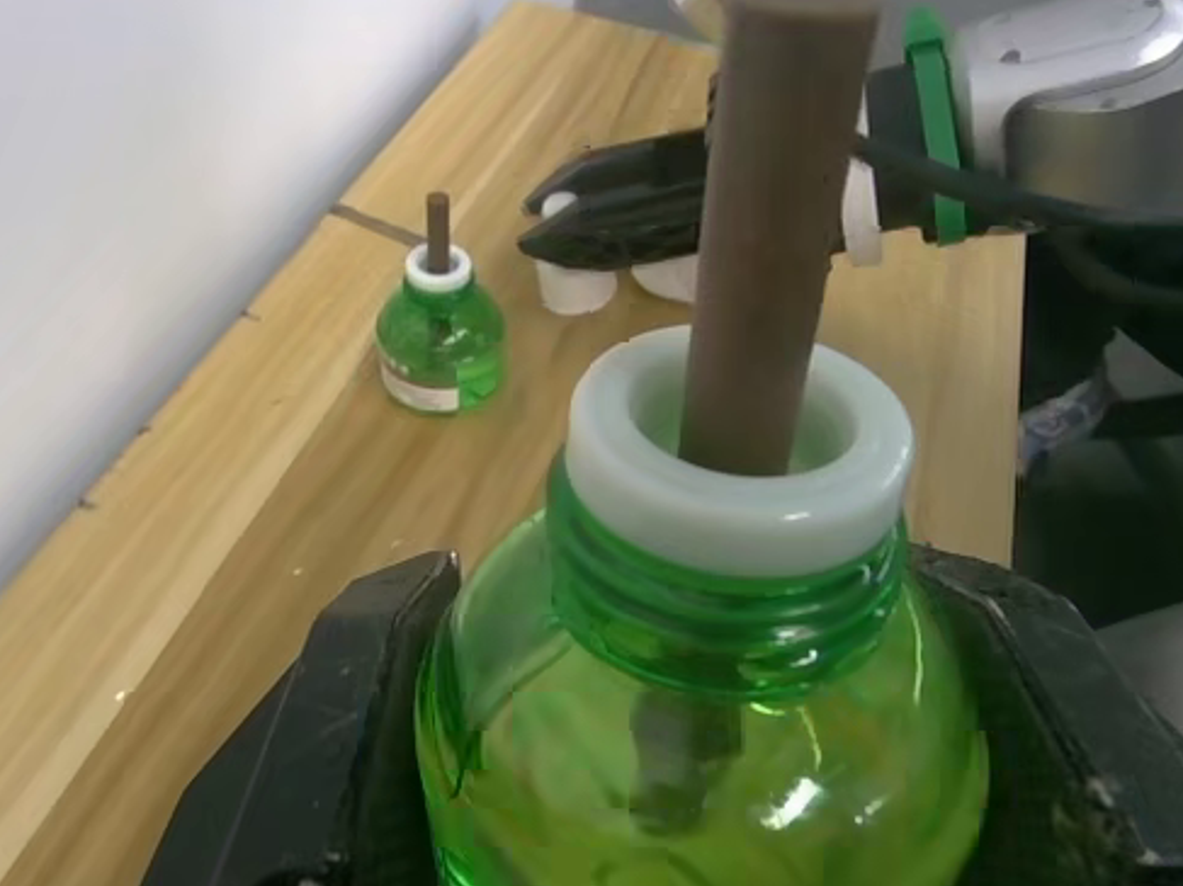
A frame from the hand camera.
**Question:** which direction in depth does the white cap at x=797, y=523 travel to get to the small translucent green bottle: farther from the camera or closer to it?
**Answer:** Farther

**Question:** Which direction in the image, down or up, should the small translucent green bottle be moved toward the white cap at x=797, y=523?
**Answer:** Down

**Question:** Measured against the white cap at x=797, y=523, does the small translucent green bottle sit left or right in the frame?
**Answer:** Left

**Question:** Hey, quick question: would the small translucent green bottle be too wide for the gripper if the fingers open to 80 millimetres? (yes/no)
**Answer:** No

